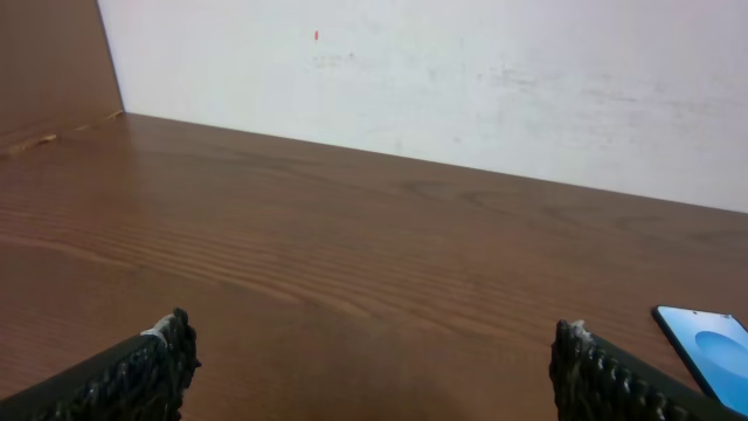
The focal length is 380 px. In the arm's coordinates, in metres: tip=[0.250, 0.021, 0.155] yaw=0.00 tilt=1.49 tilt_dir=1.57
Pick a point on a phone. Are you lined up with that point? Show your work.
Phone: pixel (707, 337)
Spot straight below the gripper: below the picture
Error right in the picture ≈ 0.307 m
Error up in the picture ≈ 0.164 m
Picture right, in the arm's axes = (cos(yaw), sin(yaw)) = (cos(0.00), sin(0.00)) = (1.000, 0.000)
Picture up, in the arm's axes = (-sin(yaw), cos(yaw)) = (0.000, 1.000)
Move = error right * picture right + error up * picture up = 0.307 * (1.000, 0.000) + 0.164 * (0.000, 1.000) = (0.307, 0.164) m
New position = tip + move = (0.250, 0.021) + (0.307, 0.164) = (0.557, 0.185) m
Distance to move = sqrt(0.307^2 + 0.164^2) = 0.348 m
Lined up (within 0.02 m)? 0.348 >= 0.02, so no
